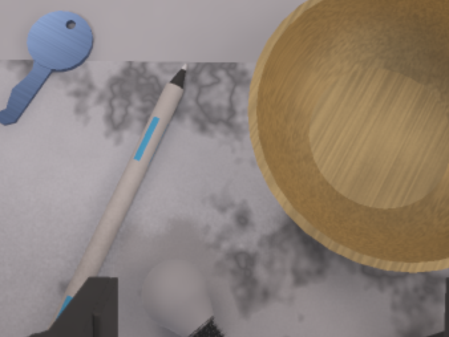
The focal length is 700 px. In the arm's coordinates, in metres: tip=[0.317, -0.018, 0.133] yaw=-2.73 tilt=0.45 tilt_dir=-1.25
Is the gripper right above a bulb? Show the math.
Bulb: at (183, 305)
Going straight down, the gripper lands at: (260, 321)
Offset right in the image ≈ -0.026 m
Offset up in the image ≈ 0.005 m
Image right, in the arm's axes = (cos(yaw), sin(yaw)) = (cos(-2.73), sin(-2.73)) = (-0.916, -0.400)
Image up, in the arm's axes = (-sin(yaw), cos(yaw)) = (0.400, -0.916)
Move = offset right * image right + offset up * image up = -0.026 * (-0.916, -0.400) + 0.005 * (0.400, -0.916) = (0.026, 0.006) m
Target = tip + move = (0.317, -0.018) + (0.026, 0.006) = (0.343, -0.012) m
Distance to move = sqrt(0.026^2 + 0.006^2) = 0.027 m
Lined up (within 0.02 m)? 0.027 >= 0.02, so no
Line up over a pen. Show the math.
Pen: at (125, 189)
Going straight down, the gripper lands at: (260, 321)
Offset right in the image ≈ -0.050 m
Offset up in the image ≈ 0.046 m
Image right, in the arm's axes = (cos(yaw), sin(yaw)) = (cos(-2.73), sin(-2.73)) = (-0.916, -0.400)
Image up, in the arm's axes = (-sin(yaw), cos(yaw)) = (0.400, -0.916)
Move = offset right * image right + offset up * image up = -0.050 * (-0.916, -0.400) + 0.046 * (0.400, -0.916) = (0.064, -0.022) m
Target = tip + move = (0.317, -0.018) + (0.064, -0.022) = (0.381, -0.040) m
Distance to move = sqrt(0.064^2 + (-0.022)^2) = 0.068 m
Already lined up (within 0.02 m)? 0.068 >= 0.02, so no
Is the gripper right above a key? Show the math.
Key: at (48, 57)
Going straight down, the gripper lands at: (260, 321)
Offset right in the image ≈ -0.084 m
Offset up in the image ≈ 0.098 m
Image right, in the arm's axes = (cos(yaw), sin(yaw)) = (cos(-2.73), sin(-2.73)) = (-0.916, -0.400)
Image up, in the arm's axes = (-sin(yaw), cos(yaw)) = (0.400, -0.916)
Move = offset right * image right + offset up * image up = -0.084 * (-0.916, -0.400) + 0.098 * (0.400, -0.916) = (0.116, -0.056) m
Target = tip + move = (0.317, -0.018) + (0.116, -0.056) = (0.433, -0.074) m
Distance to move = sqrt(0.116^2 + (-0.056)^2) = 0.129 m
Lined up (within 0.02 m)? 0.129 >= 0.02, so no
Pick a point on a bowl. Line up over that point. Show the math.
Bowl: at (399, 125)
Going straight down, the gripper lands at: (260, 321)
Offset right in the image ≈ 0.055 m
Offset up in the image ≈ 0.073 m
Image right, in the arm's axes = (cos(yaw), sin(yaw)) = (cos(-2.73), sin(-2.73)) = (-0.916, -0.400)
Image up, in the arm's axes = (-sin(yaw), cos(yaw)) = (0.400, -0.916)
Move = offset right * image right + offset up * image up = 0.055 * (-0.916, -0.400) + 0.073 * (0.400, -0.916) = (-0.021, -0.089) m
Target = tip + move = (0.317, -0.018) + (-0.021, -0.089) = (0.296, -0.107) m
Distance to move = sqrt((-0.021)^2 + (-0.089)^2) = 0.091 m
Already lined up (within 0.02 m)? 0.091 >= 0.02, so no
